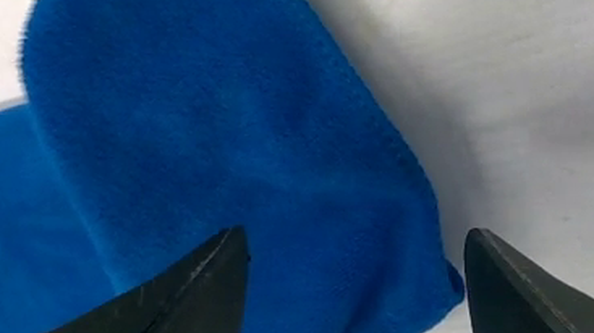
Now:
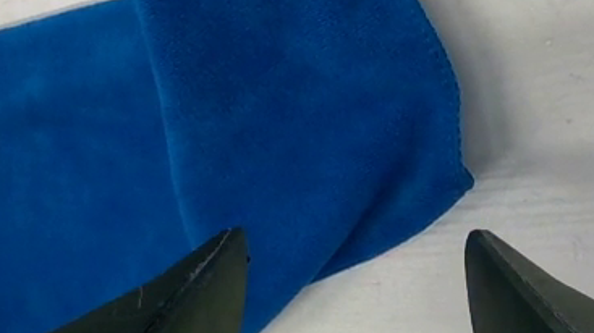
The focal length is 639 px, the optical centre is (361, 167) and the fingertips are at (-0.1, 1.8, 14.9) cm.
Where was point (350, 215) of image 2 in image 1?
out of view
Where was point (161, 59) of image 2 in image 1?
[84, 204]
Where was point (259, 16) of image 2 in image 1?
[192, 139]
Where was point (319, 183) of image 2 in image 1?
[292, 302]
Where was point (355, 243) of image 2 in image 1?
out of view
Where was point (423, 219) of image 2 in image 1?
[411, 331]
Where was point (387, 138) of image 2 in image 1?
[361, 250]
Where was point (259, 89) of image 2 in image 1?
[206, 213]
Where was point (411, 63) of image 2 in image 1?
[377, 171]
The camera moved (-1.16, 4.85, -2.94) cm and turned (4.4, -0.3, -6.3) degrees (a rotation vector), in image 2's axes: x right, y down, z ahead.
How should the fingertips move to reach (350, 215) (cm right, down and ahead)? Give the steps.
Same point in image 1: out of view, so can't triangulate
Depth ~ 22.5 cm
Right of the camera = (x - centre x) * depth / focal length = (350 - 361) * 22.5 / 639 = -0.4 cm
Down from the camera = (y - centre y) * depth / focal length = (215 - 167) * 22.5 / 639 = 1.7 cm
From the fingertips = (right, down, depth) - fingertips = (-0.4, 1.7, 22.5) - (-0.1, 1.8, 14.9) = (-0.3, -0.1, 7.6) cm
Would closing now pinch that exact spot? no
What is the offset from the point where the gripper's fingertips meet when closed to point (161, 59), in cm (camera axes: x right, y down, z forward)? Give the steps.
Same point in image 1: (84, 204)
Lens distortion: small
With the camera's turn undone = (84, 204) rotated by (-4.4, 0.3, 6.3) degrees = (81, 223)
Shift in y = 223 - 59 = 164 px
Pixels from centre = 223 - 167 = 56 px
Depth = (focal length * move down - pixels from centre * move ahead) / shift = (639 * 4.85 - 56 * (-2.94)) / 164 = (3099.15 - (-164.64)) / 164 = 3263.79 / 164 = 19.9 cm
Right of the camera = (x - centre x) * depth / focal length = (161 - 361) * 19.9 / 639 = -6.2 cm
Down from the camera = (y - centre y) * depth / focal length = (59 - 167) * 19.9 / 639 = -3.4 cm
From the fingertips = (right, down, depth) - fingertips = (-6.2, -3.4, 19.9) - (-0.1, 1.8, 14.9) = (-6.1, -5.2, 5.0) cm
Would closing now pinch that exact spot? no
